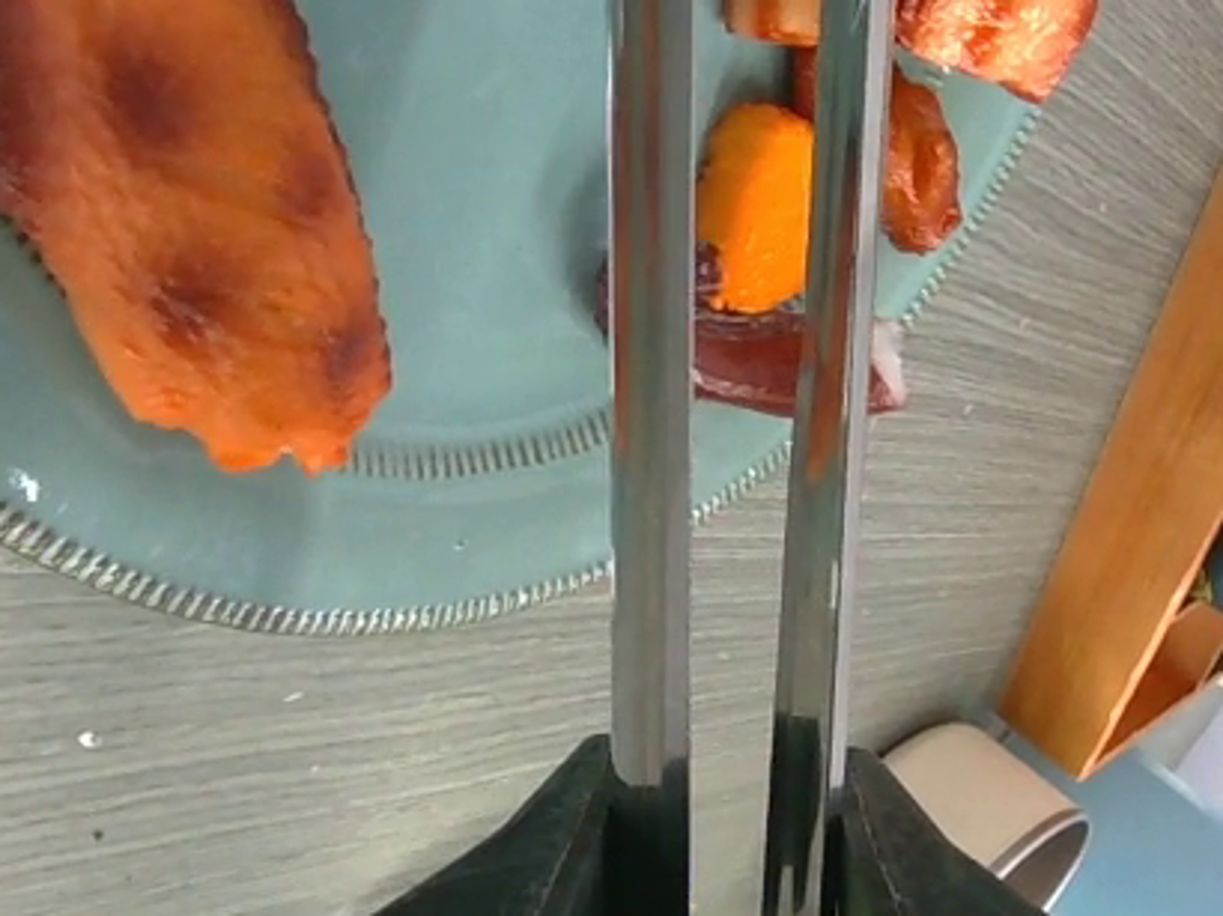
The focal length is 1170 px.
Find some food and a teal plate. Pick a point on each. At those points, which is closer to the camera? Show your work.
Food: at (120, 76), depth ≈ 11.7 cm
Teal plate: at (457, 25), depth ≈ 15.3 cm
Compare the depths: 11.7 < 15.3
Closer: food
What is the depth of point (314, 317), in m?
0.143
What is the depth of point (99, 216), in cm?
12.2
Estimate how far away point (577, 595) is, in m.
0.261
